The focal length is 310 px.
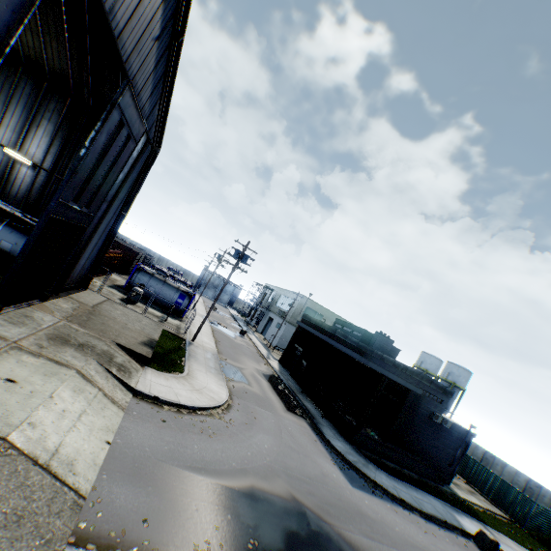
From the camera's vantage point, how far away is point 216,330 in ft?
128

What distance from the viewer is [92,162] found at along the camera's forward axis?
12.9 meters

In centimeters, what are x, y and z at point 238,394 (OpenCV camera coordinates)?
(-247, 790, 2001)

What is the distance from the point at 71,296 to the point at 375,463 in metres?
22.8

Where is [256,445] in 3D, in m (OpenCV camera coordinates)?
(-0.92, 8.17, 14.55)

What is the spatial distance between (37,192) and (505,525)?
4165 cm

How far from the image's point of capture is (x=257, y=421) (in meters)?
17.4

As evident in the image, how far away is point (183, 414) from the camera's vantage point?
13587 mm

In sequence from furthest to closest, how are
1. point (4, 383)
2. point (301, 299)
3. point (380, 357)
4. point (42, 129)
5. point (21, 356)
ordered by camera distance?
point (301, 299)
point (380, 357)
point (42, 129)
point (21, 356)
point (4, 383)

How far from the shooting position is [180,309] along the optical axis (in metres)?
33.3

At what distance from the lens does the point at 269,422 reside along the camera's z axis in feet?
59.7

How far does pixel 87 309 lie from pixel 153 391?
24.9 feet

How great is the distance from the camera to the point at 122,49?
11.0 metres

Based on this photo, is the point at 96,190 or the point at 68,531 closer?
the point at 68,531

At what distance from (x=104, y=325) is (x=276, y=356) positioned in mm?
30108

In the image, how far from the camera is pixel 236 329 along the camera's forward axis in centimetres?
5010

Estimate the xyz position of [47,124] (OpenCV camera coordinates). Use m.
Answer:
(-14.21, -9.37, 19.23)

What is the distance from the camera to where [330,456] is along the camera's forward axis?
18.2 meters

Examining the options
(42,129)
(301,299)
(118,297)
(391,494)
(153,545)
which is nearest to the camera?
(153,545)

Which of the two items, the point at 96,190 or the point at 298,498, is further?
the point at 96,190

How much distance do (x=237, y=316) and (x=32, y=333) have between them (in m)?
58.2

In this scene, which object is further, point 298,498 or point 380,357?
point 380,357

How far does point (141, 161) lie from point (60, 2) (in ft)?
25.2
